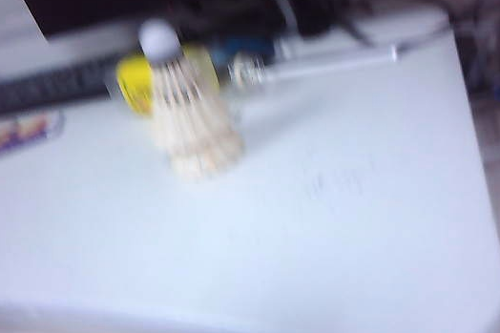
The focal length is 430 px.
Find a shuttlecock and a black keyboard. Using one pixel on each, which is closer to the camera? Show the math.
Shuttlecock: pixel (194, 130), depth: about 31.7 cm
Black keyboard: pixel (79, 81), depth: about 57.3 cm
Depths: 31.7 < 57.3
Closer: shuttlecock
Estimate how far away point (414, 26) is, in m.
0.46
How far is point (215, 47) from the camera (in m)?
0.46
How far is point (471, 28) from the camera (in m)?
0.42
